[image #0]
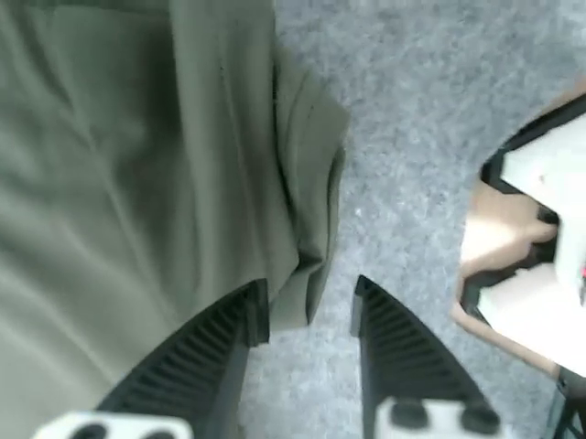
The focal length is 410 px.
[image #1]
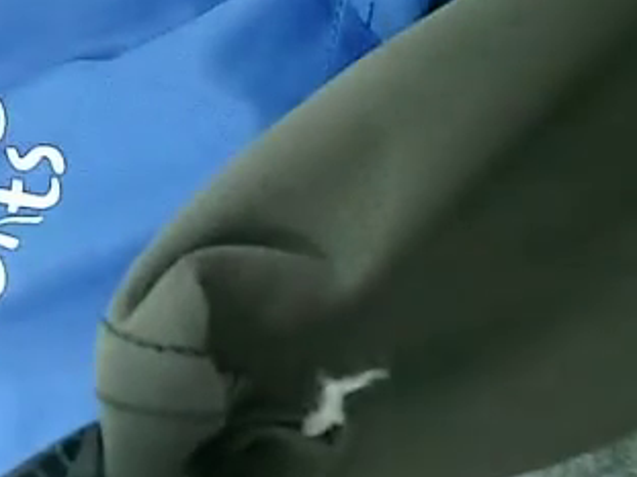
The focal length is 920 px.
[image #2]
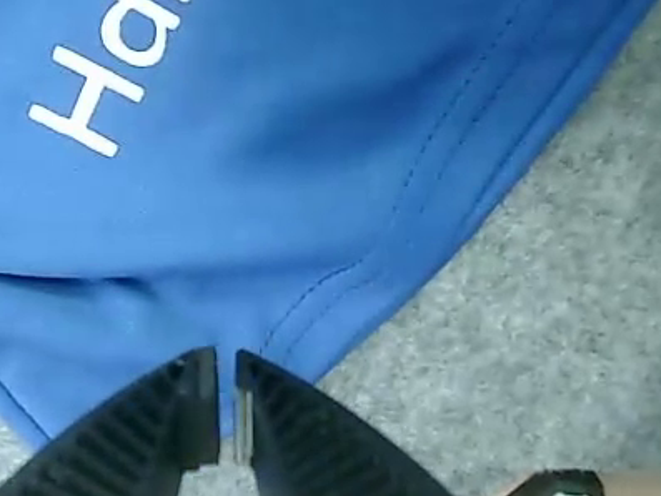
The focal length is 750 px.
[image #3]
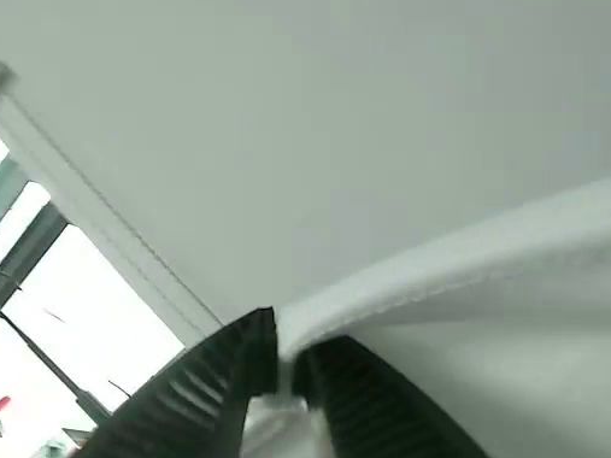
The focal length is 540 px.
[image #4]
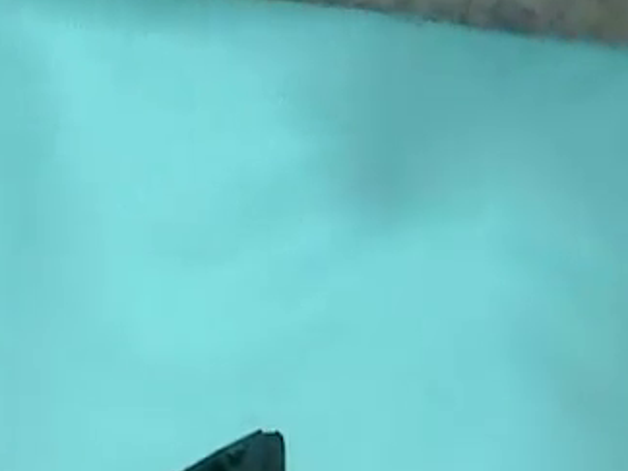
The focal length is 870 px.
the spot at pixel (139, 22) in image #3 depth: 49.0 cm
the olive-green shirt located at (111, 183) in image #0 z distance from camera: 14.3 cm
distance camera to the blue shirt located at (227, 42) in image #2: 14.8 cm
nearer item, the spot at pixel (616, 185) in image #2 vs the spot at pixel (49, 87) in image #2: the spot at pixel (49, 87) in image #2
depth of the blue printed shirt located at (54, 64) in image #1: 20.3 cm
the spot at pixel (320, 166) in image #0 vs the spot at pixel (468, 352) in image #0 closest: the spot at pixel (320, 166) in image #0
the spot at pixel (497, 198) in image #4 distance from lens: 16.6 cm
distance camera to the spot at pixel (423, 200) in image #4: 16.7 cm
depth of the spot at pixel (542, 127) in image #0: 14.6 cm
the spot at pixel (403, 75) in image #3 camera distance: 43.6 cm
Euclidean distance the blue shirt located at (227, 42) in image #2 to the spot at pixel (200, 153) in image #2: 2.4 cm
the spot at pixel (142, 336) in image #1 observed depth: 11.3 cm
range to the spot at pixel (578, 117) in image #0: 14.4 cm
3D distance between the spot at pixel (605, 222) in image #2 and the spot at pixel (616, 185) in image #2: 0.9 cm
